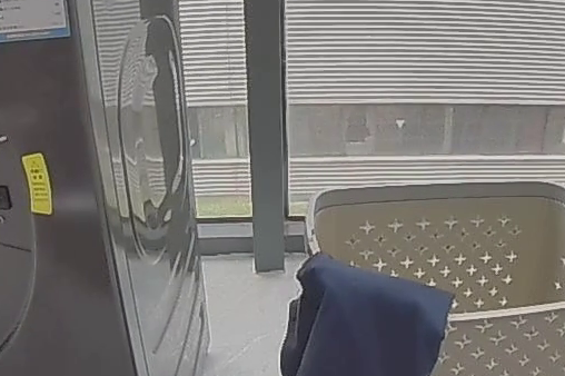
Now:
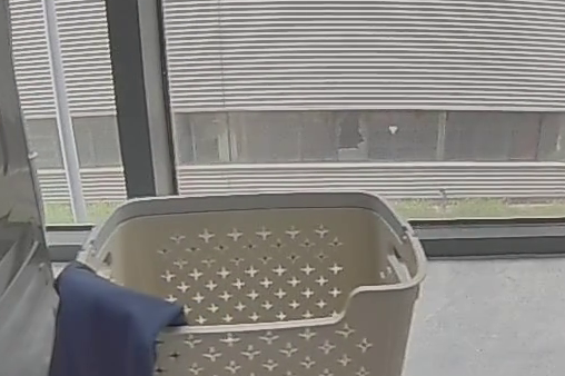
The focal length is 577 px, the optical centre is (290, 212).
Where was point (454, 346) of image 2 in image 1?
out of view
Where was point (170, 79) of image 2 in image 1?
[287, 69]
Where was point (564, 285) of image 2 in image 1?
out of view
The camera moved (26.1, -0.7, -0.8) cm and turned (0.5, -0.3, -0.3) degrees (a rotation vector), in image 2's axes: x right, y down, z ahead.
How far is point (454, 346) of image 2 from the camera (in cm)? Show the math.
Match in image 1: out of view, so can't triangulate
Estimated depth ≈ 101.2 cm
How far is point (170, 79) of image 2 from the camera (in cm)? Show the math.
Match in image 1: (287, 69)
Lens distortion: small
Corrected for the turn = (287, 69) rotated by (-0.5, 0.3, 0.3) degrees = (291, 74)
Shift in x = 291 − 170 = 121 px
Pixels from centre = 291 − 290 = 1 px
Depth = (focal length × move right − pixels from centre × move ahead) ÷ shift = (577 × 26.1 − 1 × (-0.8)) ÷ 121 = (15059.7 − (-0.8)) ÷ 121 = 15060.5 ÷ 121 = 124.5 cm
